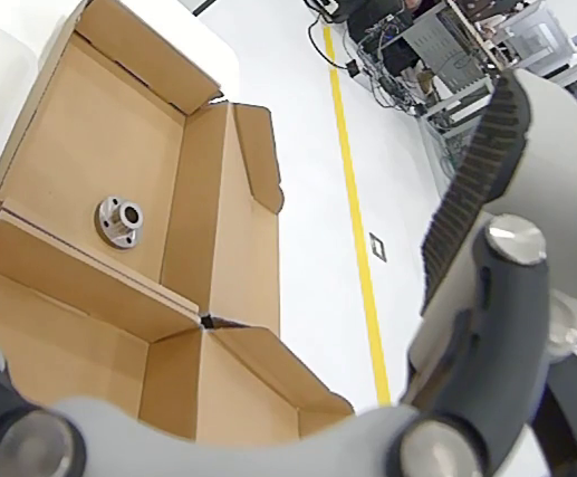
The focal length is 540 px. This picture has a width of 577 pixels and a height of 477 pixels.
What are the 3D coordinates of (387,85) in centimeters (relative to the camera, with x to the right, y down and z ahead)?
(73.2, -113.2, 401.9)

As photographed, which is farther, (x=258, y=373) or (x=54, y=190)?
(x=258, y=373)

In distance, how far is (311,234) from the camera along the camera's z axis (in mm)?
2338

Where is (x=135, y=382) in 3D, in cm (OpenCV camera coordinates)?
(-13.9, 12.5, 51.2)

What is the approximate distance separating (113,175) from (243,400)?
0.26 m

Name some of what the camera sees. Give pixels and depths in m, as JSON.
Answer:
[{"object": "flanged hub", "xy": [119, 217], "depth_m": 0.542}]

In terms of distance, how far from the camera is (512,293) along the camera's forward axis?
0.08 m

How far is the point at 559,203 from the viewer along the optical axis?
87mm

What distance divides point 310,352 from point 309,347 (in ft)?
0.06

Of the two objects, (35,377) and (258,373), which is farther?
(258,373)

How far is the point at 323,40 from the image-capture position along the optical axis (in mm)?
3419

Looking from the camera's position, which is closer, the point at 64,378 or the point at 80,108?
the point at 64,378

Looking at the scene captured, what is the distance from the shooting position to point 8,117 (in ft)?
1.27

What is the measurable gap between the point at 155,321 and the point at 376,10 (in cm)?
377.6

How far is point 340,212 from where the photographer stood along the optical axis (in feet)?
8.69

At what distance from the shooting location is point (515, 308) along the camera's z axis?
0.08 metres

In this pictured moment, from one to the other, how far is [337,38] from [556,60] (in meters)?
2.11

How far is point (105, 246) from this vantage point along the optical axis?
1.754 feet
